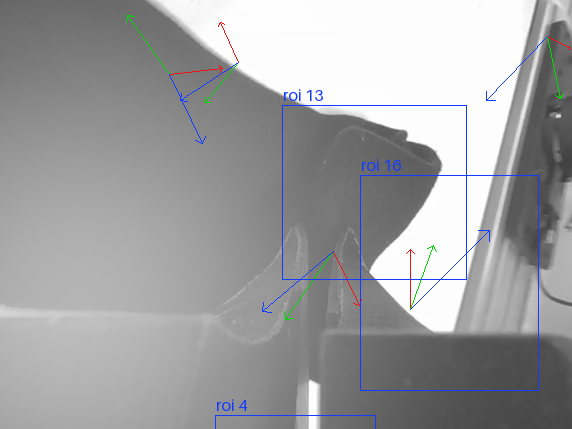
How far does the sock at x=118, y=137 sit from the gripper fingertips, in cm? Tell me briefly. My estimate: 7.0cm.
